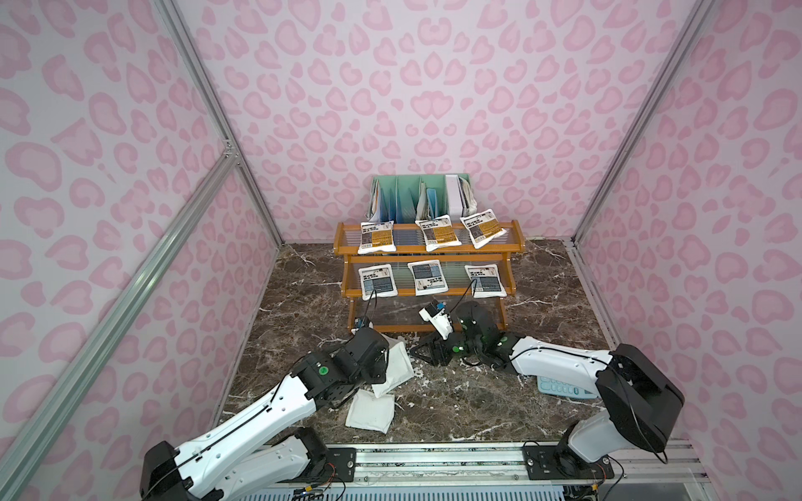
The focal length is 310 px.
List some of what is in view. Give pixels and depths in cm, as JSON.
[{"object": "green file organizer", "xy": [404, 198], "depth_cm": 110.6}, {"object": "white binder", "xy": [452, 184], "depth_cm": 103.8}]
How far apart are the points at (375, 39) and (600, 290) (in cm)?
107.5
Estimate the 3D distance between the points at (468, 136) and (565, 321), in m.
0.663
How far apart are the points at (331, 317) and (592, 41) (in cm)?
104.5
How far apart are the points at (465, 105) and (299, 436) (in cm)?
94.2
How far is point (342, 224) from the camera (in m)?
0.859
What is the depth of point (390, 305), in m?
1.042
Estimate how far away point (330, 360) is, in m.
0.556
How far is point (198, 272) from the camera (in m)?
0.834
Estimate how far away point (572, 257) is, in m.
1.209
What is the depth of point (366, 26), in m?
0.762
